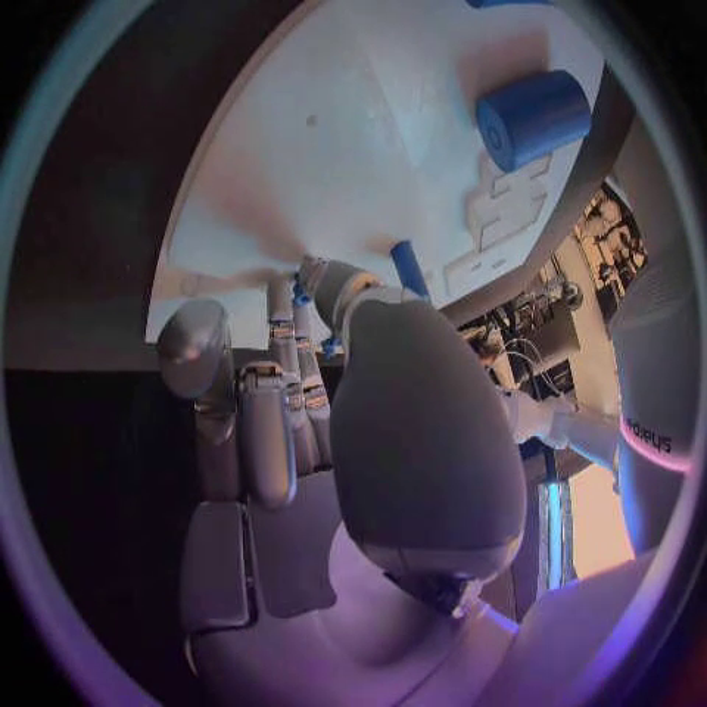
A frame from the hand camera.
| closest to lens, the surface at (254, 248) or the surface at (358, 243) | The surface at (254, 248) |
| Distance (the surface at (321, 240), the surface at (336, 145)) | 53 millimeters |
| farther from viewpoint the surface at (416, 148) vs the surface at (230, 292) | The surface at (230, 292) |
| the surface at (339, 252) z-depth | 133 millimeters |
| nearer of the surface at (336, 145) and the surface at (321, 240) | The surface at (336, 145) |
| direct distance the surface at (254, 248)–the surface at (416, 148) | 100 millimeters |
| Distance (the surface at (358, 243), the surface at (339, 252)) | 14 millimeters |
